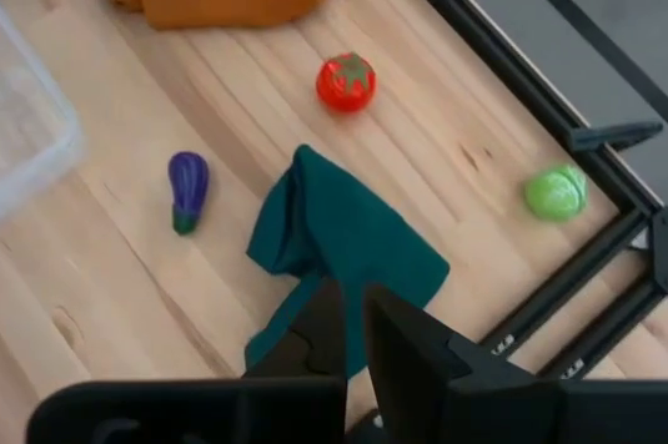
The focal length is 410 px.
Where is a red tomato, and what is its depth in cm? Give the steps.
Position in the image: (346, 81)
Edge pixels: (316, 82), (375, 82)
Apparent span = 375 - 316 = 59 px
Real span ~ 5.3 cm
Depth = focal length * real span / apparent span = 410 * 5.3 / 59 = 36.8 cm
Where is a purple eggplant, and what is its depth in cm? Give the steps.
Position in the image: (187, 185)
Edge pixels: (186, 151), (194, 230)
Apparent span = sqrt((194 - 186)**2 + (230 - 151)**2) = 79 px
Real span ~ 7.1 cm
Depth = focal length * real span / apparent span = 410 * 7.1 / 79 = 36.8 cm
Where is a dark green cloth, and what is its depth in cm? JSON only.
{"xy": [341, 255], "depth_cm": 32.0}
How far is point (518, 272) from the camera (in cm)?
38.5
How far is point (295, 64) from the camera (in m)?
0.409
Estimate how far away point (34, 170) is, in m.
0.314
